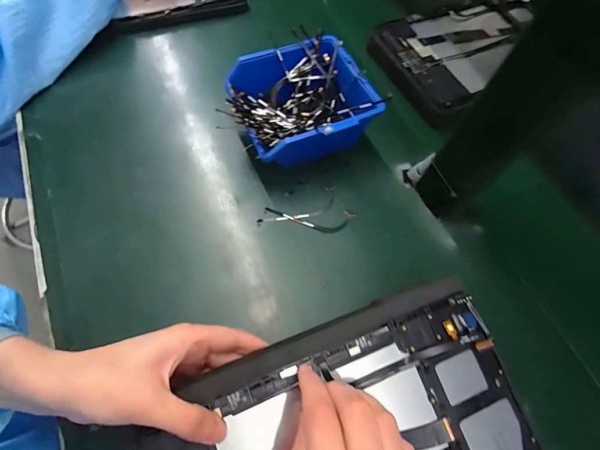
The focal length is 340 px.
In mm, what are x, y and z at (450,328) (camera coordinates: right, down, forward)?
(106, 73, 240)

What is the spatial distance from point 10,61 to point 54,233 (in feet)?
0.642

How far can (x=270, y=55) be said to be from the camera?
33.8cm

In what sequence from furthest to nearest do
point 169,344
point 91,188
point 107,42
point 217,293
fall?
point 107,42
point 91,188
point 217,293
point 169,344

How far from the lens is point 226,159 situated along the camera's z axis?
0.349m

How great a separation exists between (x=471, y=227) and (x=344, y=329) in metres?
0.180

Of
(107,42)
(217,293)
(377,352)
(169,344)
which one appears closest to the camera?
(169,344)

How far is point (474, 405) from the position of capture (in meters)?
0.233

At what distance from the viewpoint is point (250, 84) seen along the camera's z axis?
34.9 centimetres

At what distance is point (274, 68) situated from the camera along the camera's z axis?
1.139 ft

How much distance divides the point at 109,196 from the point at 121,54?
0.198m

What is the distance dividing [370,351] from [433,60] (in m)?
0.355

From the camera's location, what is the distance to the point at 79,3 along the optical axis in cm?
37.5

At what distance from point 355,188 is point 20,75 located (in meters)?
0.368

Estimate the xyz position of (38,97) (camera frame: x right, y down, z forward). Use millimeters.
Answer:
(-283, -138, 368)

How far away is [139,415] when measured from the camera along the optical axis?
18.7 centimetres

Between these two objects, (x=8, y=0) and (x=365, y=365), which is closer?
(x=365, y=365)

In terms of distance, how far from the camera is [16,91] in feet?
1.167

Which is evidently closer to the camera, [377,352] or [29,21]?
[377,352]

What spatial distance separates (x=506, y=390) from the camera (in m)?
0.238

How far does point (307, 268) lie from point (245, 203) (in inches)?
3.52

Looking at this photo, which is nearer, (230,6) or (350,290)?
(350,290)

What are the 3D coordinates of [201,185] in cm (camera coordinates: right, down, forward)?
(-9.8, -3.9, 33.8)
